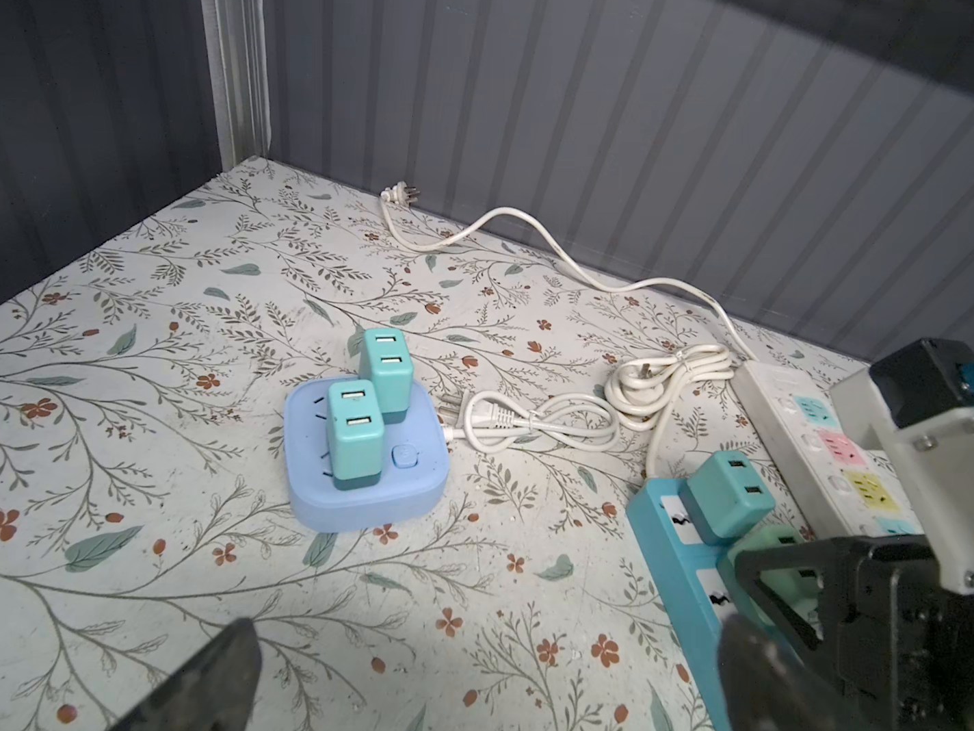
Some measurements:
(1) When the teal power strip at (x=680, y=558) is pulled away from the white power strip at (x=849, y=495), which side of the teal power strip at (x=680, y=558) goes last, right or left?
Solution: right
(2) Passing an item from the spot of the teal power strip at (x=680, y=558) to the spot of the white power strip at (x=849, y=495), which image direction does it move: right or left?
Solution: right
